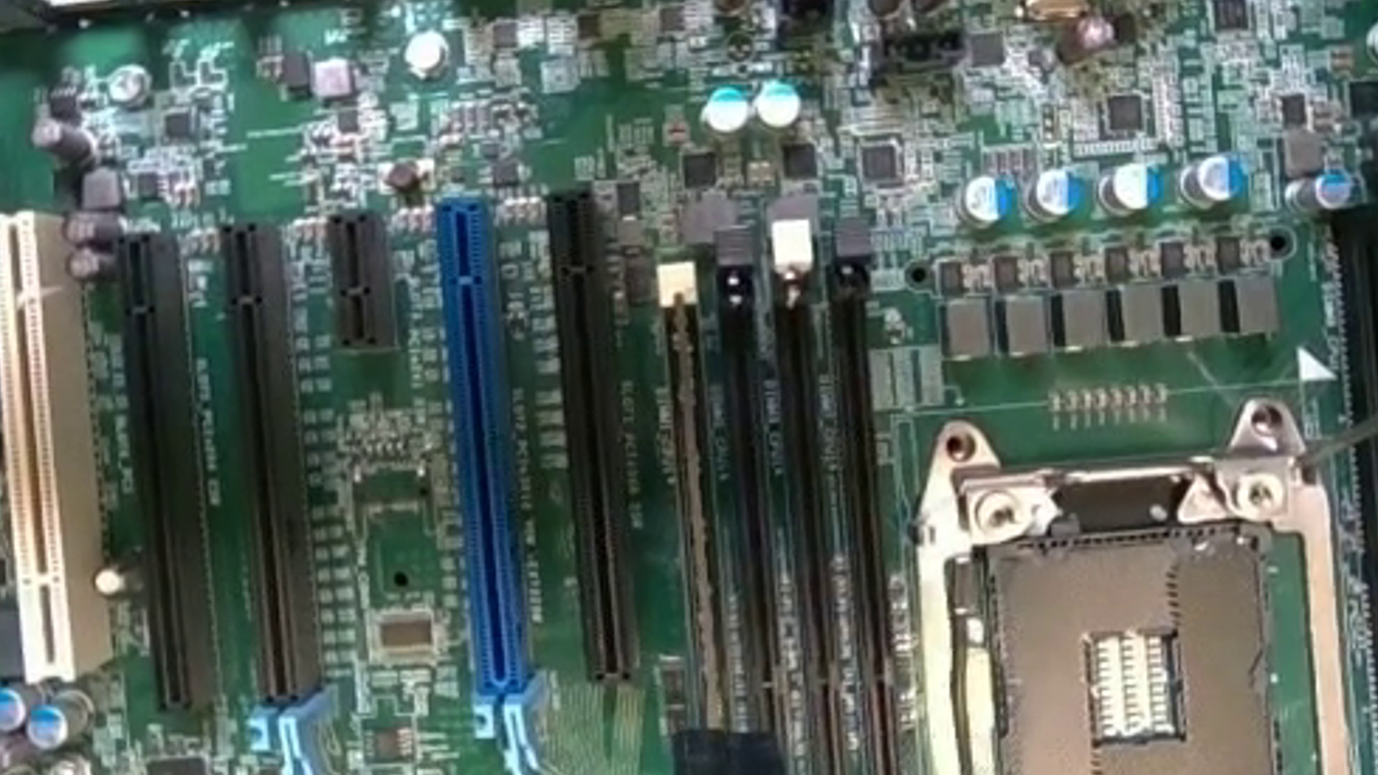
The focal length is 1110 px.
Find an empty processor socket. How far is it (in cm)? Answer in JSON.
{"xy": [1134, 660], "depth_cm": 20.6}
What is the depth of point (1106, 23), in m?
0.195
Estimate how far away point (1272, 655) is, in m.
0.204
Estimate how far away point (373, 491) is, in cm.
21.4
